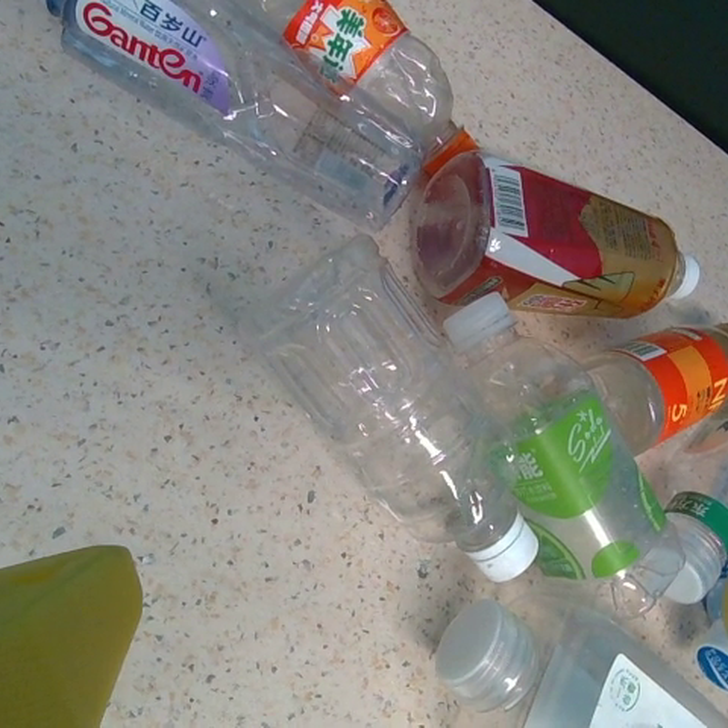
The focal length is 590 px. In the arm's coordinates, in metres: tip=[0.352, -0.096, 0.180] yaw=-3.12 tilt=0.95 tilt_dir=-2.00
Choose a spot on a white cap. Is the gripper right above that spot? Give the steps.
White cap: pixel (487, 317)
Spot straight below the gripper: (209, 578)
Offset right in the picture ~ 0.103 m
Offset up in the picture ~ 0.116 m
Picture right, in the arm's axes = (cos(yaw), sin(yaw)) = (cos(-3.12), sin(-3.12)) = (-1.000, -0.022)
Picture up, in the arm's axes = (-sin(yaw), cos(yaw)) = (0.022, -1.000)
Move = offset right * picture right + offset up * picture up = 0.103 * (-1.000, -0.022) + 0.116 * (0.022, -1.000) = (-0.100, -0.118) m
Target = tip + move = (0.352, -0.096) + (-0.100, -0.118) = (0.252, -0.214) m
Distance to move = sqrt((-0.100)**2 + (-0.118)**2) = 0.155 m
Lined up (within 0.02 m)? 0.155 >= 0.02, so no
